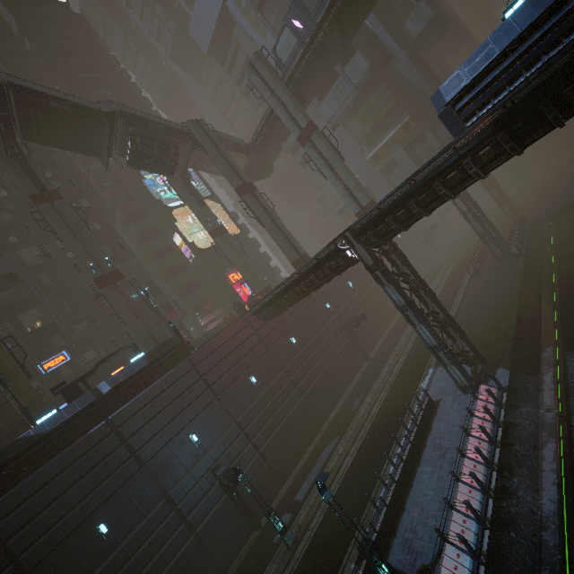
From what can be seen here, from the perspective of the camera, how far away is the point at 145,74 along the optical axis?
6800 centimetres

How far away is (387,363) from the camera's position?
89.8ft

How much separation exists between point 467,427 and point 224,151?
2947cm

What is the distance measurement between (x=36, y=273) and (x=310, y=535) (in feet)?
106

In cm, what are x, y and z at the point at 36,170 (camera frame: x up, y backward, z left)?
(1033, -2553, 2230)

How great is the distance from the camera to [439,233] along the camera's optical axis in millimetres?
56500

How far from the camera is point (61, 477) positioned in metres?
15.5

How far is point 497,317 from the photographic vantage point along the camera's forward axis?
21.8 m

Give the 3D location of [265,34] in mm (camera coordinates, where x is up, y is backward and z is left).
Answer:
(34198, -38875, 2976)

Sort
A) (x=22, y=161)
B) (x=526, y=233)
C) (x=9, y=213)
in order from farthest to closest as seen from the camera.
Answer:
(x=526, y=233) → (x=9, y=213) → (x=22, y=161)

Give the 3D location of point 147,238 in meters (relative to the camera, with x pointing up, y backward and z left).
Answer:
(6.57, -38.59, 18.75)

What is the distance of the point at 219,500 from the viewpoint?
19.0m

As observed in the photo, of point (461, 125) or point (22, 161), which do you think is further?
point (22, 161)

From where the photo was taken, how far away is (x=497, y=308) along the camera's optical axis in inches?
906

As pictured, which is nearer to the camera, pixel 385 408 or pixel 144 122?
pixel 385 408

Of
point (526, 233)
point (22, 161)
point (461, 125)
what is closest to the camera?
point (461, 125)

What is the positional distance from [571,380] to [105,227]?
40623 mm

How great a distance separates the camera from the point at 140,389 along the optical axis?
2025 cm

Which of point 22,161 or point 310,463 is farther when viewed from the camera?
point 22,161

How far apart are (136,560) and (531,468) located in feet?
66.5

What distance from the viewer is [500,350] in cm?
1844

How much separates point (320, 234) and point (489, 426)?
52.0 m

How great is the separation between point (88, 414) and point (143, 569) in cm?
899
